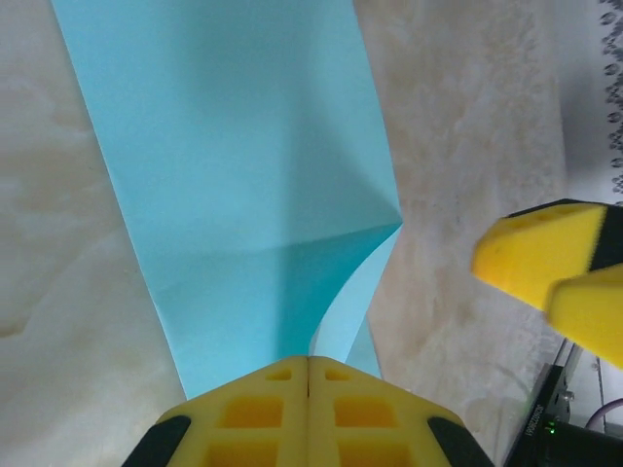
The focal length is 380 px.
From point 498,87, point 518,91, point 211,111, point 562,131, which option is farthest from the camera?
point 562,131

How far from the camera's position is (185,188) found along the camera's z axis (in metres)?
0.125

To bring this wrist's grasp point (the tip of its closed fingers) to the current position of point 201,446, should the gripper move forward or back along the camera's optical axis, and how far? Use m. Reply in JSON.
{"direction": "back", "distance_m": 0.037}

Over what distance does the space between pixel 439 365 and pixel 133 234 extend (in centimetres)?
20.4

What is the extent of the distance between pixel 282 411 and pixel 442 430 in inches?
1.07

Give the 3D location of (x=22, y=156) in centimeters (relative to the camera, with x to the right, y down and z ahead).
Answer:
(-7.1, -2.0, 9.5)

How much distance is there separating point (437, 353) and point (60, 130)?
22.7 cm

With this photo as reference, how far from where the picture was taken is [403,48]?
21.9cm

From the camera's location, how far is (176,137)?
0.402 ft

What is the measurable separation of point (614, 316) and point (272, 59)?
0.143m

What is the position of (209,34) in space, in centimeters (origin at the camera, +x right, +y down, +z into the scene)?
(-3.3, -7.0, 13.1)

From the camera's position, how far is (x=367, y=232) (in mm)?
187

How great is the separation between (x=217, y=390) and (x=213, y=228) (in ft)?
0.223

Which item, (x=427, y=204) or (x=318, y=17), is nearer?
(x=318, y=17)

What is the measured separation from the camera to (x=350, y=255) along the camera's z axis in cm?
17.8

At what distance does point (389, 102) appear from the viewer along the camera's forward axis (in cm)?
20.8

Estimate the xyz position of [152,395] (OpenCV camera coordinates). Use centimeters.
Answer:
(-4.7, 4.8, 11.6)

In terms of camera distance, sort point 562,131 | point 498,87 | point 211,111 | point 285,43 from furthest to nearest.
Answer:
point 562,131 → point 498,87 → point 285,43 → point 211,111

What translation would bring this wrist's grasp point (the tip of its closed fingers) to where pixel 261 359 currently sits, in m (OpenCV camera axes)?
(-0.017, 0.012, 0.049)

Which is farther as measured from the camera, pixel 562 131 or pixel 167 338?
pixel 562 131

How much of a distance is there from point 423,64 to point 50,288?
0.229 meters

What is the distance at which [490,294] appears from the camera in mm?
301

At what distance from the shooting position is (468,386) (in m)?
0.271

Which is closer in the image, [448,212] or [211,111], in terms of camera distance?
[211,111]

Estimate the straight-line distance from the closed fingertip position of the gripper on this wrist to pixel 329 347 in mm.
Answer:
75

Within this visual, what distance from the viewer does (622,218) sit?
0.171m

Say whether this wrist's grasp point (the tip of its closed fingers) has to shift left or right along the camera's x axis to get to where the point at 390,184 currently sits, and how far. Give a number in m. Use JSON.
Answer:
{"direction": "right", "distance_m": 0.045}
